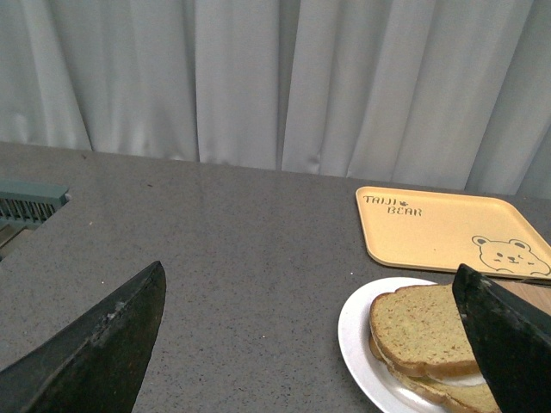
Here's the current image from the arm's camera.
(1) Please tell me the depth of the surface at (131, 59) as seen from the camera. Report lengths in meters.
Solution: It's about 0.68 meters away.
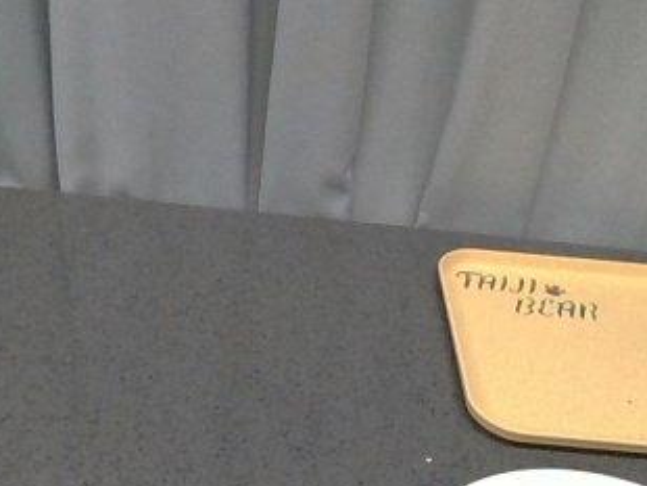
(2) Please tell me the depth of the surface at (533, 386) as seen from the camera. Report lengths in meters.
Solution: It's about 0.57 meters away.
